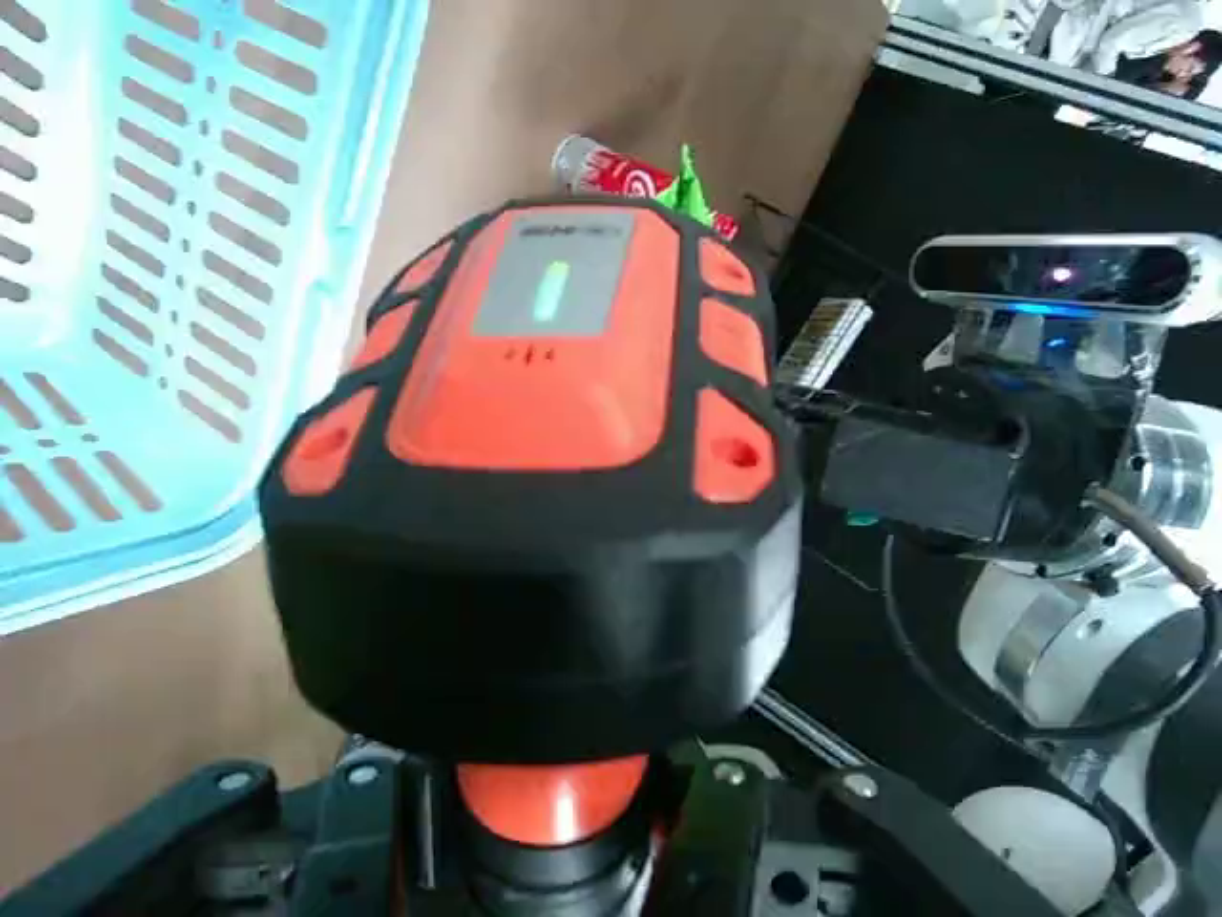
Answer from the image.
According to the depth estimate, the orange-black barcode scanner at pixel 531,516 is 71 millimetres from the camera.
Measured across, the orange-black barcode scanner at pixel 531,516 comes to 57 millimetres.
